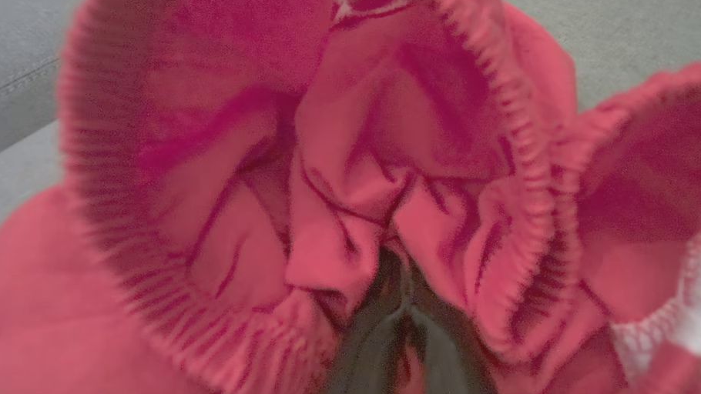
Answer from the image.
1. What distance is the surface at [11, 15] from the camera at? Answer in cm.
37.2
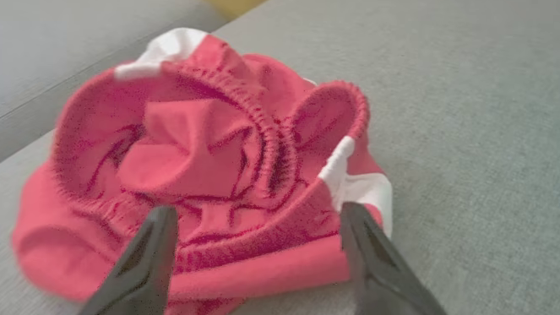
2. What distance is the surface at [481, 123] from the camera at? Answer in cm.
24.5
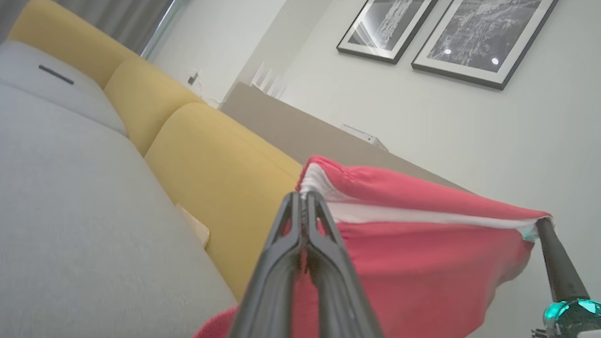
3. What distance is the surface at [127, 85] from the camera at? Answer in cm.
180.7
